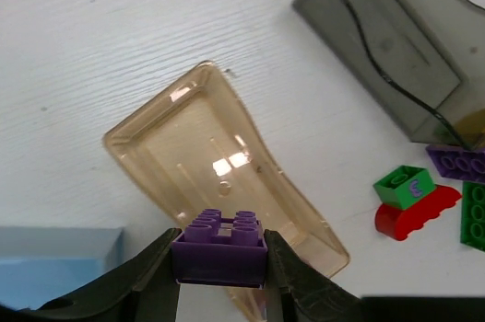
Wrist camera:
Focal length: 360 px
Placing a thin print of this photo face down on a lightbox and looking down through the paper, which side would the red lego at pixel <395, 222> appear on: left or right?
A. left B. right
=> A
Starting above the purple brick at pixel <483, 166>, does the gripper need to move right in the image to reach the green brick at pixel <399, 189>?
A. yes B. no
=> B
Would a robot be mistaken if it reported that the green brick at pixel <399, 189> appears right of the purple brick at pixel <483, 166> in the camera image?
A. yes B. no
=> A
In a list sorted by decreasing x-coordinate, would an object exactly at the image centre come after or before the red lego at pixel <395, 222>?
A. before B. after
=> B
